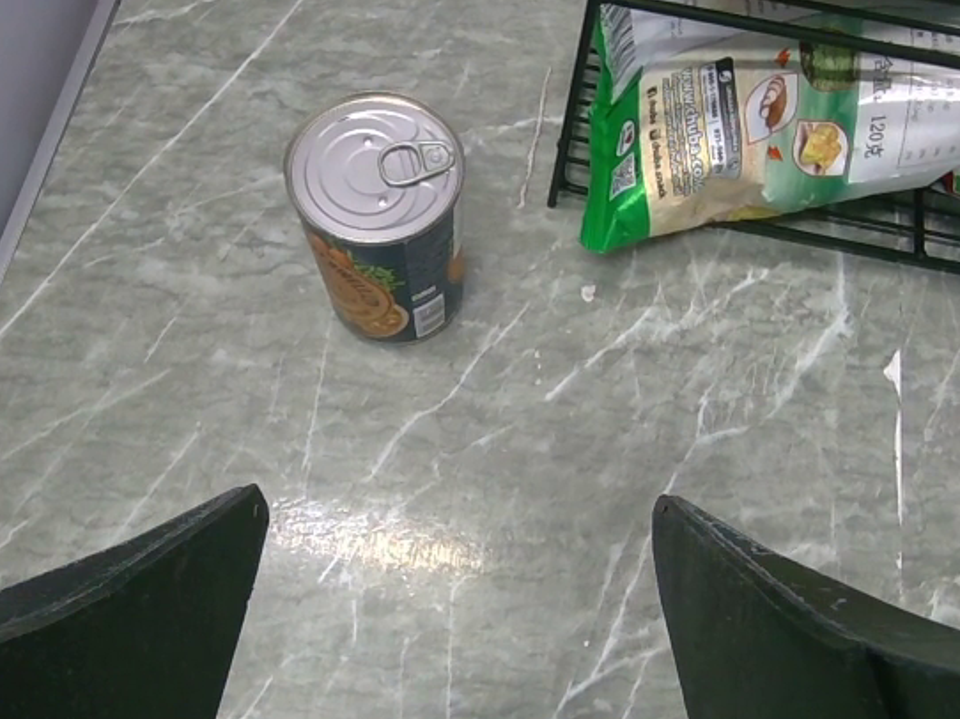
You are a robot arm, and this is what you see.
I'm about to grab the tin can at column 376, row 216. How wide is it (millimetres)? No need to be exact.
about 64 millimetres

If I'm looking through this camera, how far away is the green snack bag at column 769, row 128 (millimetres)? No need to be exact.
about 317 millimetres

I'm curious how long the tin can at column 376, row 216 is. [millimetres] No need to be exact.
about 118 millimetres

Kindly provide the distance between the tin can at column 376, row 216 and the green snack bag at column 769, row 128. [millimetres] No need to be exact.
about 186 millimetres

